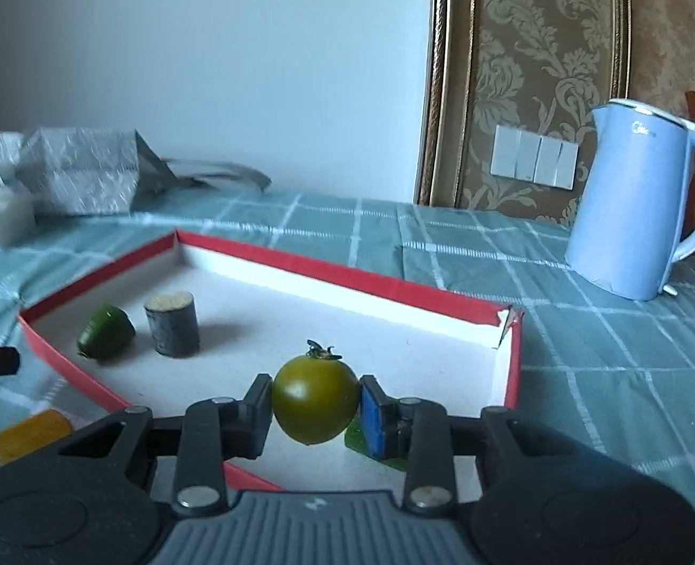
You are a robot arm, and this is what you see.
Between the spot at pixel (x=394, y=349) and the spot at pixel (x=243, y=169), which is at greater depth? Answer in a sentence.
Of the pair the spot at pixel (x=394, y=349) and the spot at pixel (x=243, y=169), the one farther out is the spot at pixel (x=243, y=169).
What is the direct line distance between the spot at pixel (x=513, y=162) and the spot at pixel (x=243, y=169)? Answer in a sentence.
The straight-line distance between the spot at pixel (x=513, y=162) and the spot at pixel (x=243, y=169) is 46.7 centimetres.
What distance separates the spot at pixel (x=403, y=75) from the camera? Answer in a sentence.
From the viewpoint of this photo, the spot at pixel (x=403, y=75) is 63.6 centimetres away.
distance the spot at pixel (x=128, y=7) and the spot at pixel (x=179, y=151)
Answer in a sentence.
Measured in 3D, the distance from the spot at pixel (x=128, y=7) to the spot at pixel (x=179, y=151) is 35.7 centimetres.
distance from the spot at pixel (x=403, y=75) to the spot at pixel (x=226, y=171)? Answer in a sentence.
The vector from the spot at pixel (x=403, y=75) to the spot at pixel (x=226, y=171) has a length of 35.4 centimetres.
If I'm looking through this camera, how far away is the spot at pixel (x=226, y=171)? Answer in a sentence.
By my estimate, the spot at pixel (x=226, y=171) is 57.8 centimetres from the camera.
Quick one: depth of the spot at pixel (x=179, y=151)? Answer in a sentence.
In camera coordinates, the spot at pixel (x=179, y=151) has a depth of 72.3 centimetres.
